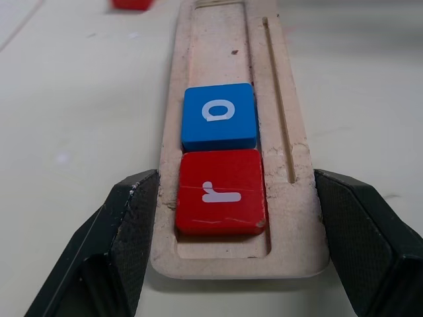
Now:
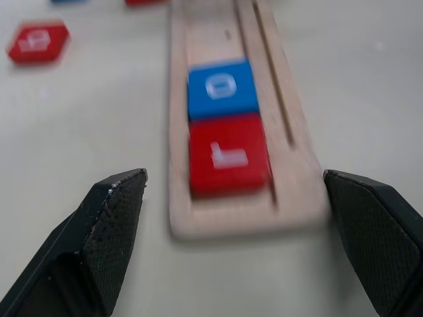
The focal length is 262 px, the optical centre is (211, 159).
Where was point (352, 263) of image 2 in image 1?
on the gripper
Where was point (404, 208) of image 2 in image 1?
on the gripper
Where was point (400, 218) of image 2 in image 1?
on the gripper
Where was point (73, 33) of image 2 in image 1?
out of view
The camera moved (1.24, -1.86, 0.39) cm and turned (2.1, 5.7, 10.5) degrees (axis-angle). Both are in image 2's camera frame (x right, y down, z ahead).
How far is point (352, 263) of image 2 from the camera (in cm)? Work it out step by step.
Match in image 1: it moves with the camera, so can't triangulate
Estimated depth ~ 8.1 cm
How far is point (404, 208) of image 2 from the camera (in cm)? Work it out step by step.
Match in image 1: it moves with the camera, so can't triangulate
Estimated depth ~ 6.6 cm
